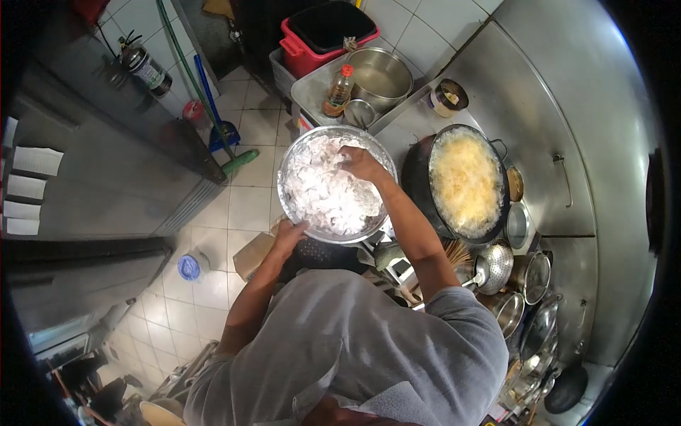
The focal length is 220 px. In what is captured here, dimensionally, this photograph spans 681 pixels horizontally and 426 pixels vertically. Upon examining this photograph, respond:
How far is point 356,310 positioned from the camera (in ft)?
1.044

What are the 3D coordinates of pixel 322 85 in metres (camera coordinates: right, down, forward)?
(-0.038, -0.487, 0.815)

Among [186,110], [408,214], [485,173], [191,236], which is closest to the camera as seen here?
[408,214]

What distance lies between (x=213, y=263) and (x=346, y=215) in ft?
3.695

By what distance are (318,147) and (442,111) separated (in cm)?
61.7

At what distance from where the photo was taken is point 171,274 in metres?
1.203

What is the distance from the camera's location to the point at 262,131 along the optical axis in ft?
4.745

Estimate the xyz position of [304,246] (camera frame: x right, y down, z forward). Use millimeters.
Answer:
(-181, 298, 1435)

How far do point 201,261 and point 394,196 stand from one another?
1221 mm

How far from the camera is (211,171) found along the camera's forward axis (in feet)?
3.950

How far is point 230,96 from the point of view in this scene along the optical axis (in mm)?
1358

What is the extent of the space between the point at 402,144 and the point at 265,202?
38.05 inches

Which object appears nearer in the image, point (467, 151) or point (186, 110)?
point (467, 151)

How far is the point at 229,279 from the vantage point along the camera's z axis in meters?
1.292

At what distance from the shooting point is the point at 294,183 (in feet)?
2.015

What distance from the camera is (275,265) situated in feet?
1.674

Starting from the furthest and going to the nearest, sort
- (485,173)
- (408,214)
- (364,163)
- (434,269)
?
(485,173) → (364,163) → (408,214) → (434,269)

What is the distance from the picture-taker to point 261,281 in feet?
1.552

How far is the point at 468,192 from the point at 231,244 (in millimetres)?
1388

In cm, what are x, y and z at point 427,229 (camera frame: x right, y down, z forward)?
(20.2, 5.8, 42.7)

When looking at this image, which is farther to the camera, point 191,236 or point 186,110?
point 191,236

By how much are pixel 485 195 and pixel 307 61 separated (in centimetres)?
100.5

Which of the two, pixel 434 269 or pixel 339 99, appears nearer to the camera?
pixel 434 269
